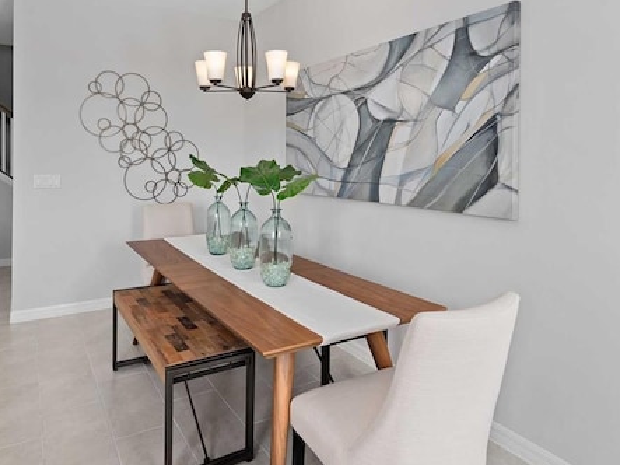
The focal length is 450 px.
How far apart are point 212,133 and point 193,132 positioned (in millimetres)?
179

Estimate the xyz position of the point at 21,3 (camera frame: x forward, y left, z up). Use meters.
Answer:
(3.24, 2.19, 1.74)

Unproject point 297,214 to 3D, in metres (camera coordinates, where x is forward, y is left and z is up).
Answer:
(3.63, 0.11, 0.14)

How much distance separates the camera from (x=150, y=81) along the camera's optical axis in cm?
387

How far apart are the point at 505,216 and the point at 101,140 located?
3145 mm

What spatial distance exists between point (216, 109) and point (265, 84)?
587 mm

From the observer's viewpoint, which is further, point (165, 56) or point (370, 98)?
point (165, 56)

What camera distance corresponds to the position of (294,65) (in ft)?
8.34

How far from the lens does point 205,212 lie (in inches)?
170

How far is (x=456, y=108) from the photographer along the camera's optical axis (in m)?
2.32

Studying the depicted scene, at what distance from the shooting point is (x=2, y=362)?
2.72 meters

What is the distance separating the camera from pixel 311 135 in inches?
133

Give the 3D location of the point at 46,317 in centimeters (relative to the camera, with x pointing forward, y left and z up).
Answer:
(353, 218, -70)

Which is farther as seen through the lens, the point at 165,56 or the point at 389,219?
the point at 165,56

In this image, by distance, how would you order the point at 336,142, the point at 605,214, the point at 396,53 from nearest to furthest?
the point at 605,214 → the point at 396,53 → the point at 336,142

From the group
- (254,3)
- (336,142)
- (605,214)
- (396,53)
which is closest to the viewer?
(605,214)

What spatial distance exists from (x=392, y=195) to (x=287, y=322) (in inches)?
52.1

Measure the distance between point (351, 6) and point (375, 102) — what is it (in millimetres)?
721

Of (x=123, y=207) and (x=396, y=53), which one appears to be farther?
(x=123, y=207)

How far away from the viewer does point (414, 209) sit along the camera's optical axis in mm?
2604

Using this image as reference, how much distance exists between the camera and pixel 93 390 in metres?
2.46

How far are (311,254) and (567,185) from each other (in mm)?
1910

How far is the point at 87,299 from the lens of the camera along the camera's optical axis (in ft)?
12.3
